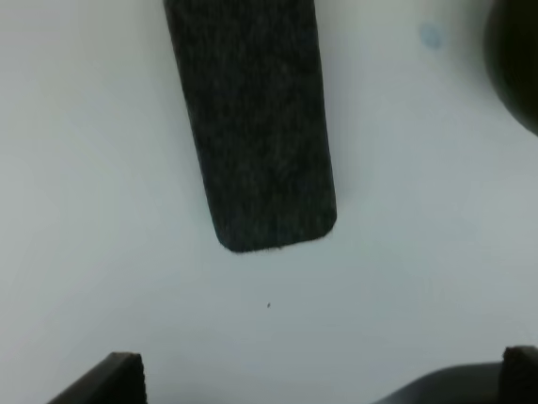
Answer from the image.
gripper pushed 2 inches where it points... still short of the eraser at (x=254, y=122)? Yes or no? yes
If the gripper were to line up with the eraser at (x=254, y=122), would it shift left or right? left
